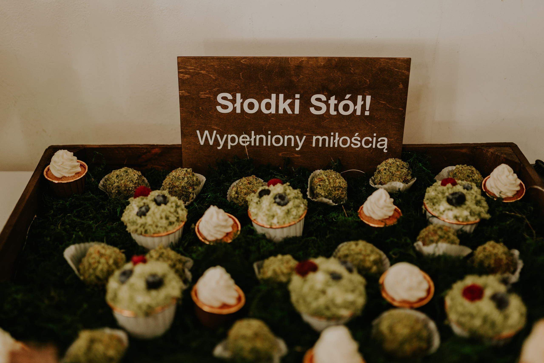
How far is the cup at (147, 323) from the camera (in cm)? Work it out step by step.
Endpoints: (109, 305), (176, 301)
Physical size ≈ 6.0 cm
Size in pixels = √((176 - 109)² + (305 - 301)²) = 67 px
Focal length ≈ 530 px
Depth = focal length · physical size / size in pixels = 530 · 6.0 / 67 = 47.5 cm
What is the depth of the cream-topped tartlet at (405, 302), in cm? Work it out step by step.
Endpoints: (380, 289), (434, 289)
Physical size ≈ 5.1 cm
Size in pixels = 434 - 380 = 54 px
Depth = focal length · physical size / size in pixels = 530 · 5.1 / 54 = 50.1 cm
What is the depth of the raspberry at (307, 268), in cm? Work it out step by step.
Endpoints: (296, 273), (316, 264)
Physical size ≈ 2.1 cm
Size in pixels = √((316 - 296)² + (273 - 264)²) = 22 px
Depth = focal length · physical size / size in pixels = 530 · 2.1 / 22 = 50.6 cm
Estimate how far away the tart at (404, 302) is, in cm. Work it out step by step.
Endpoints: (380, 288), (434, 288)
Physical size ≈ 5.1 cm
Size in pixels = 434 - 380 = 54 px
Depth = focal length · physical size / size in pixels = 530 · 5.1 / 54 = 50.1 cm
